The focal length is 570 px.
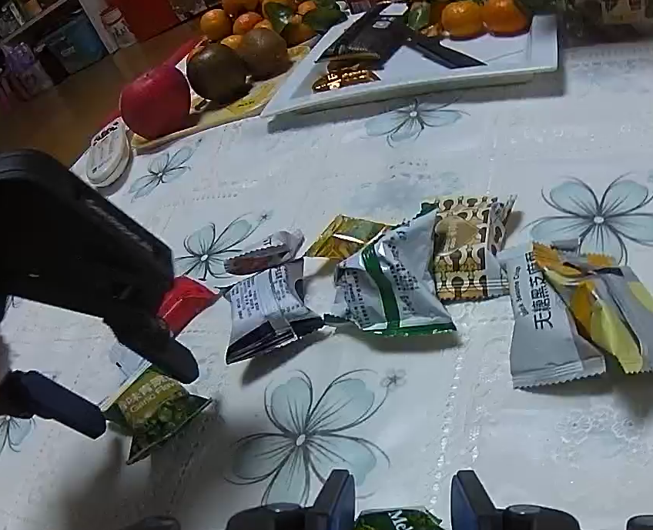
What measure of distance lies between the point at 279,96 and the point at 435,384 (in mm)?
343

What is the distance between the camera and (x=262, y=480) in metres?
0.239

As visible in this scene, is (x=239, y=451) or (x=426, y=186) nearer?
(x=239, y=451)

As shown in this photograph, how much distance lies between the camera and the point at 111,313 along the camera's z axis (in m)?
0.218

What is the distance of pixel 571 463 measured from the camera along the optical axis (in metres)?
0.189

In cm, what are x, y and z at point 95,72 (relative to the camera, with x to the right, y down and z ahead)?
(-130.7, -109.6, 292.2)

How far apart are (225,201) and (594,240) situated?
0.885ft

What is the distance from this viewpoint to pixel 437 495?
20.2 cm

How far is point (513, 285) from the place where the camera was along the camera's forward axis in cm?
23.5

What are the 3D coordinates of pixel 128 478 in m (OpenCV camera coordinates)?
(-0.106, 0.106, 0.272)

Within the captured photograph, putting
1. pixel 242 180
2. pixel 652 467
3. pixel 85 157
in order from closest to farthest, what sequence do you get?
pixel 652 467 → pixel 242 180 → pixel 85 157

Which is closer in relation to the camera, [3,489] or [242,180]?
[3,489]

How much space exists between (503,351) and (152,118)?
1.490 feet

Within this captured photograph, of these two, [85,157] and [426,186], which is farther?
[85,157]

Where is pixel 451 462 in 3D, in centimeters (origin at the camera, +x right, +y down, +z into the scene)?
(4.8, 7.6, 21.0)

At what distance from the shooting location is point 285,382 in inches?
10.83

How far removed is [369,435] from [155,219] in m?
0.300

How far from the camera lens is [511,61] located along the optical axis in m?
0.424

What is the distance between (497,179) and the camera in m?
0.327

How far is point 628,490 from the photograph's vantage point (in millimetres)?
171

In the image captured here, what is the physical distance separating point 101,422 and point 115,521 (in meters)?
0.051

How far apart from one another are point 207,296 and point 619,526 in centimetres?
25.8

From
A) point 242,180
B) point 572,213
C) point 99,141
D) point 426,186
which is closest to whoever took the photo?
point 572,213
